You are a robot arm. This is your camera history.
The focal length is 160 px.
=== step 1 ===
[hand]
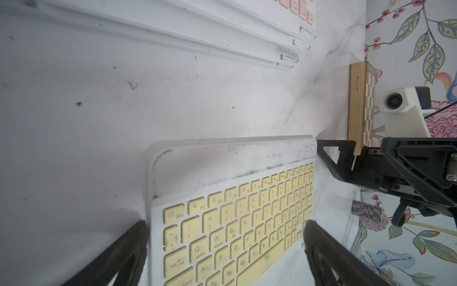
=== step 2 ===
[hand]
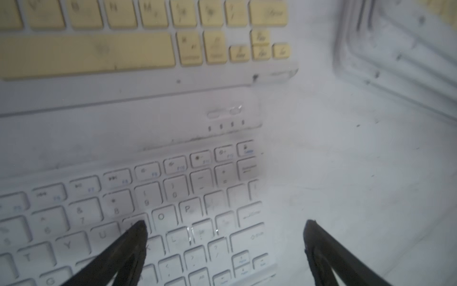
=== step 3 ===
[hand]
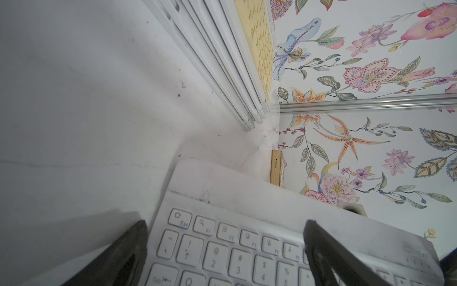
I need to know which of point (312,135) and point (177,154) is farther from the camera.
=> Point (312,135)
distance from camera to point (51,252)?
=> 6.0 cm
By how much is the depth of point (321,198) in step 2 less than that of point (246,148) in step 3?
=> 12.7 cm
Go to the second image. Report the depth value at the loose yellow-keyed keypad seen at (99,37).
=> 8.8 cm
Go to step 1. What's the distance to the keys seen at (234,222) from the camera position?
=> 13.7 cm
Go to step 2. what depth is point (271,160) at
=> 12.9 cm
